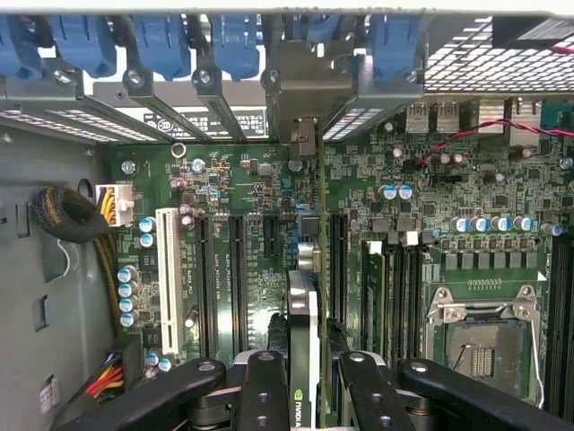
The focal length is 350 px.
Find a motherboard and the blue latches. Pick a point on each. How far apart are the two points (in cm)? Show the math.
Motherboard: at (229, 184), depth ≈ 21.4 cm
Blue latches: at (160, 41), depth ≈ 8.8 cm
Offset across the image ≈ 2.4 cm
Depth offset = 21.4 - 8.8 = 12.6 cm
Distance = sqrt(offset across the image^2 + depth offset^2) = sqrt(2.4^2 + 12.6^2) = 12.8 cm
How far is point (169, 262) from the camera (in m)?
0.206
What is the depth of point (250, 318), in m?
0.221
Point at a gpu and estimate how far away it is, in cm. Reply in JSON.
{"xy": [303, 314], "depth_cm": 13.5}
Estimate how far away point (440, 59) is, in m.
0.132
